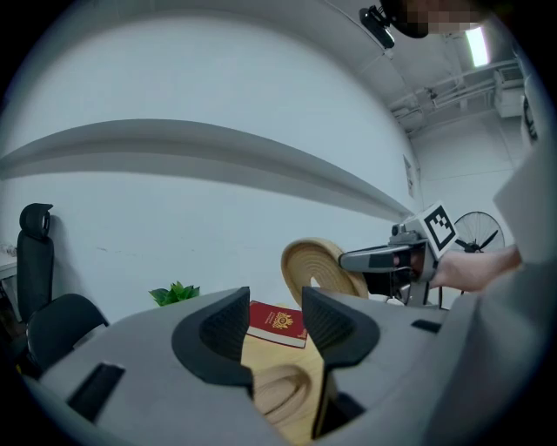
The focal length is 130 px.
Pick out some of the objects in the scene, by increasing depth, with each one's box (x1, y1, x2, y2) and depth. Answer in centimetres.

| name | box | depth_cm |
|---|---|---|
| red book | [247, 301, 307, 348] | 43.0 |
| green potted plant | [150, 281, 200, 307] | 43.2 |

